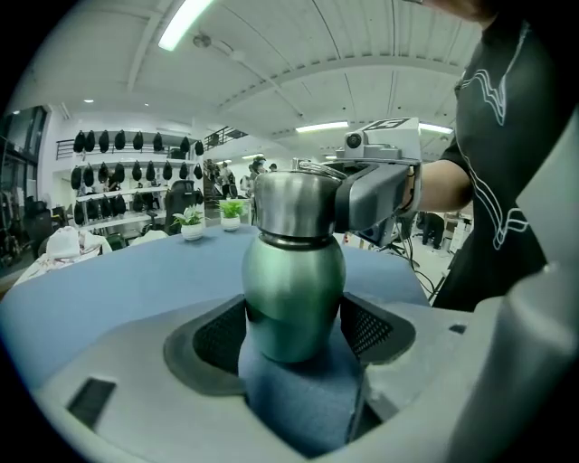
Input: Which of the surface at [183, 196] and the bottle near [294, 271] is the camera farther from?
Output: Looks like the surface at [183, 196].
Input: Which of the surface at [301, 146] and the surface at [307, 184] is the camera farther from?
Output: Looks like the surface at [301, 146].
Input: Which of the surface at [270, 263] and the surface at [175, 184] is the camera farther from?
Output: Looks like the surface at [175, 184].
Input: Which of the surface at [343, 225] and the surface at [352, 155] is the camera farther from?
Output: Looks like the surface at [352, 155].
